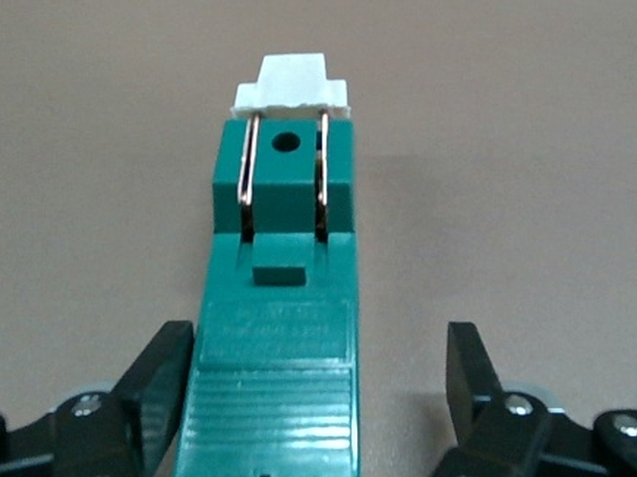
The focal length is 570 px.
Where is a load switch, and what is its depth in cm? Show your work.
Pixel: (284, 283)
Edges: (207, 278), (356, 278)
Apparent size = 356 - 207 = 149 px
Actual size ≈ 4.2 cm
Distance = focal length × actual size / apparent size = 570 × 4.2 / 149 = 16.1 cm
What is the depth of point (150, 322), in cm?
18.4
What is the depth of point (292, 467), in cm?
13.0
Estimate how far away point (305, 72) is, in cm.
19.9
